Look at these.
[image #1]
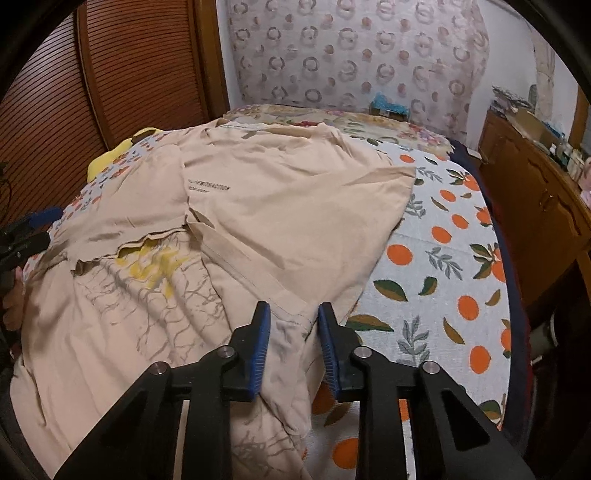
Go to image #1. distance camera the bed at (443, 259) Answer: 7.1 in.
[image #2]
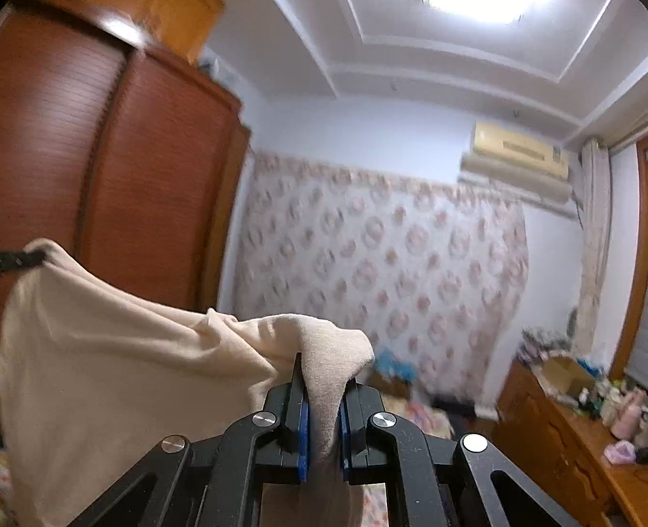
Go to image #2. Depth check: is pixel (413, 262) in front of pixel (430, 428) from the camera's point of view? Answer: No.
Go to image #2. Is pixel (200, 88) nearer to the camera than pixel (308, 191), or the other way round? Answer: Pixel (200, 88).
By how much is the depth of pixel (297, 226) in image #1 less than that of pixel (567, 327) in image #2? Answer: 56.7 in.
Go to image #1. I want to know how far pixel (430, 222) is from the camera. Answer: 8.2 in.
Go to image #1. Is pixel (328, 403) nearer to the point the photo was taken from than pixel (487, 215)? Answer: Yes.
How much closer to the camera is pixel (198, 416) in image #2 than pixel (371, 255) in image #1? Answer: 1.6 in.
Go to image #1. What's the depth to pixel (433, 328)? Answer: 5.6 in.
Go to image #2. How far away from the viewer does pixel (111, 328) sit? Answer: 5.3 in.
